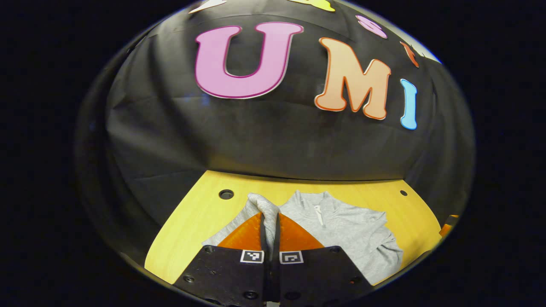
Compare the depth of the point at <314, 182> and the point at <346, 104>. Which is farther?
the point at <314, 182>

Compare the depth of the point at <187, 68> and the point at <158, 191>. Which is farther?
the point at <158, 191>

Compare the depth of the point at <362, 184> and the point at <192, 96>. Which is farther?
the point at <362, 184>

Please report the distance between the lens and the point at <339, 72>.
31 centimetres

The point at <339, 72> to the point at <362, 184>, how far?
52 centimetres

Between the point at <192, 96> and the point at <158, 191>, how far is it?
49 centimetres

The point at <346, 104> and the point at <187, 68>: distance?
52 centimetres

